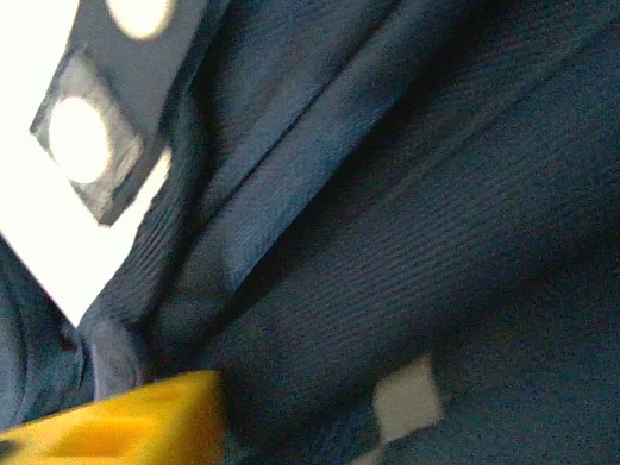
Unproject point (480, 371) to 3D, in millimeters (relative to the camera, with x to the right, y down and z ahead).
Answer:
(29, 23, 78)

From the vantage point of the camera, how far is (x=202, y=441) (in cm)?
8.5

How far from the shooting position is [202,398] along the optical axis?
3.31 inches

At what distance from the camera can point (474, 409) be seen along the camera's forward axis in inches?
2.89

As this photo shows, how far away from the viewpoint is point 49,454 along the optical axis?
0.065 metres

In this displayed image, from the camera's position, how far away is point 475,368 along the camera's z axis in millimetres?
78

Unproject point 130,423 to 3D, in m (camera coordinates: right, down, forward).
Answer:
(-0.027, 0.029, 0.073)

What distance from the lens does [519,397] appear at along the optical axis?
0.227 ft

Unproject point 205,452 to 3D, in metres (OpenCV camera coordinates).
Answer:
(-0.019, 0.040, 0.086)

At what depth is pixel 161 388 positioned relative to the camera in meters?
0.086

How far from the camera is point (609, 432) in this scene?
0.198 feet

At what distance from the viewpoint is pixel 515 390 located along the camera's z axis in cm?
7.0
